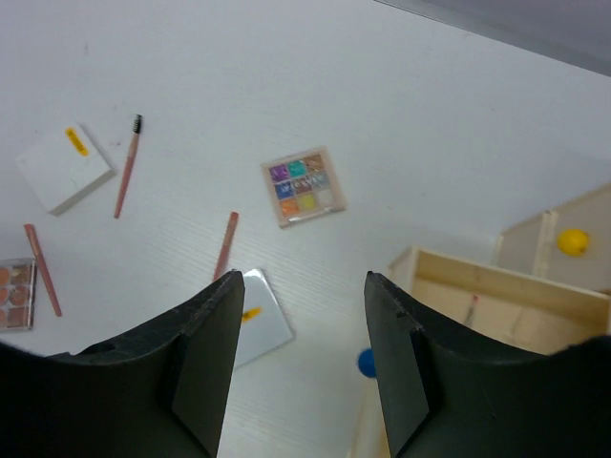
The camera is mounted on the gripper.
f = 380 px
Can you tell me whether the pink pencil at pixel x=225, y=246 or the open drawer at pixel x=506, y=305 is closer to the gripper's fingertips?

The open drawer.

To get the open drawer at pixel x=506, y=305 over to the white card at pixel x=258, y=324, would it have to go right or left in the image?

Left.

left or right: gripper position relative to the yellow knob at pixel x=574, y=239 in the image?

Left.

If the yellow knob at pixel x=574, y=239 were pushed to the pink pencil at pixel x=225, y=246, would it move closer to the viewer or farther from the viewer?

Farther.

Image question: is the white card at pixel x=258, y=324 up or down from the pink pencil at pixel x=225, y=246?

Down.

